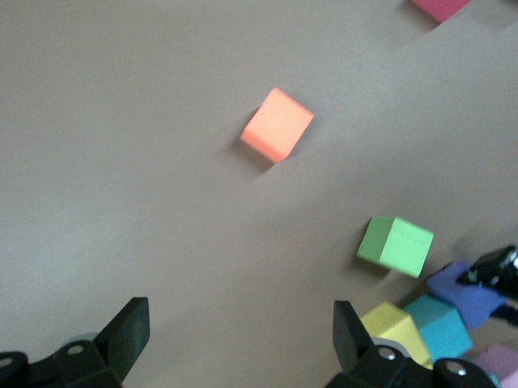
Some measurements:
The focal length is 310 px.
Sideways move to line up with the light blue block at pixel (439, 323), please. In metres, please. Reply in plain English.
The sideways correction needed to align the end effector with the light blue block at pixel (439, 323) is 0.243 metres right.
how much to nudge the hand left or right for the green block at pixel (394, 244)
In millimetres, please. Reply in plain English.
Relative to the jaws, the side-to-side position of the green block at pixel (394, 244) is 178 millimetres right.
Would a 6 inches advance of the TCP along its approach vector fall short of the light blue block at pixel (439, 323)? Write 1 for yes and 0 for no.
1
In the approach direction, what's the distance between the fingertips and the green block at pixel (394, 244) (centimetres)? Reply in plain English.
Ignoring sideways offset, the green block at pixel (394, 244) is ahead of the fingertips along the tool axis by 23.1 centimetres.
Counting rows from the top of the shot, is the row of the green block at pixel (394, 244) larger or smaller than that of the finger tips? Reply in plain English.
The row number is smaller for the green block at pixel (394, 244).
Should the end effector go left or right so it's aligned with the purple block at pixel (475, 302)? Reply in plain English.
Aligning the TCP with the purple block at pixel (475, 302) requires a shift to the right.
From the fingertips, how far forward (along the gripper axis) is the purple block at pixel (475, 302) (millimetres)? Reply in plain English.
Only counting the approach direction, the purple block at pixel (475, 302) is forward of the fingertip plane by 247 millimetres.
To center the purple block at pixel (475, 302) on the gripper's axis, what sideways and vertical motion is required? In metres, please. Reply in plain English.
Aligning the claw with the purple block at pixel (475, 302) in the gripper's own frame takes 0.298 metres right and 0.101 metres down.
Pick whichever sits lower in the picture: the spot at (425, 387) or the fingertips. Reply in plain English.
The spot at (425, 387) is lower in the picture.
